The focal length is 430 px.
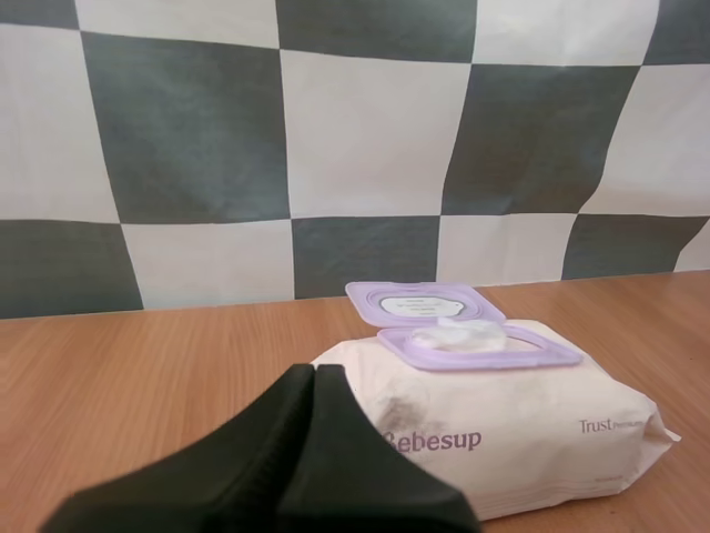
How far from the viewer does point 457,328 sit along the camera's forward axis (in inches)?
10.57

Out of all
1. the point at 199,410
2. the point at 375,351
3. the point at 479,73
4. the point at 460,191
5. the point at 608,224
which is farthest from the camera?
the point at 608,224

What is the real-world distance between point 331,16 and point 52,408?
360 millimetres

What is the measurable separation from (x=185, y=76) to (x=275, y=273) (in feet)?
0.638

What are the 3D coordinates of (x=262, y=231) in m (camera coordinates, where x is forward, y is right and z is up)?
(0.422, -0.098, 0.033)

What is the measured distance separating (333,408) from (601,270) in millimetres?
515

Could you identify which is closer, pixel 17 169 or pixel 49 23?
pixel 49 23

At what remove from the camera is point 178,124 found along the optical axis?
0.365 metres

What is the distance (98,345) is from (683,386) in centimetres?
50.2

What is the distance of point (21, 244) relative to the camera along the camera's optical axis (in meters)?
0.392

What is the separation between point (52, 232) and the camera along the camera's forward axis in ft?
1.283

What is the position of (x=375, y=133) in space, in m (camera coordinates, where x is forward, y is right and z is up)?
(0.388, 0.011, 0.119)

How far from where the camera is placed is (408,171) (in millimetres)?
416

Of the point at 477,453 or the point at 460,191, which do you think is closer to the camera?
the point at 477,453

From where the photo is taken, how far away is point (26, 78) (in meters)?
0.333

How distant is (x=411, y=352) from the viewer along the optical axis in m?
0.241

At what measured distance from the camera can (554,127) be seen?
1.288 feet

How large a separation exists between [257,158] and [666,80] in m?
0.378

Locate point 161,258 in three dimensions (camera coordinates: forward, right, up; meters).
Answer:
(0.416, -0.195, 0.007)

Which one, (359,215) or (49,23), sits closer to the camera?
(49,23)

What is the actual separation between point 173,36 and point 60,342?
28.3cm

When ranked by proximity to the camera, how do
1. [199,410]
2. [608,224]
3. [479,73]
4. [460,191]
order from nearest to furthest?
[199,410]
[479,73]
[460,191]
[608,224]

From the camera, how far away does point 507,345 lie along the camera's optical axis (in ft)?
0.866
